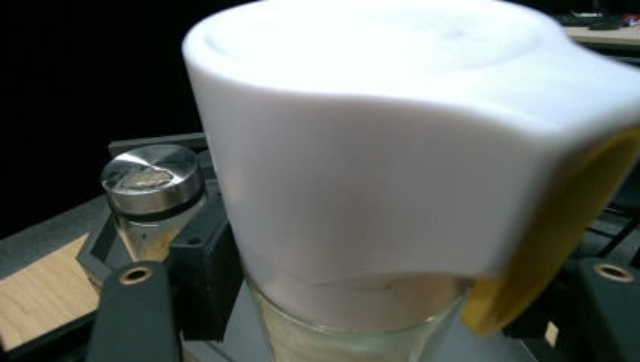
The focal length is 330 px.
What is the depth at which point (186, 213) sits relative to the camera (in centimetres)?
15.8

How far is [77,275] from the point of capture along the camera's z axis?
362 mm

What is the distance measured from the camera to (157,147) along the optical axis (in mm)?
175

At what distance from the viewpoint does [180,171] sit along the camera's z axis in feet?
0.52

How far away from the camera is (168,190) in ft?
0.48

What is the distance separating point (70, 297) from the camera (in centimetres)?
33.7

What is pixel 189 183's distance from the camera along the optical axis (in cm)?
15.5

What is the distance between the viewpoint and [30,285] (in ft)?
1.15
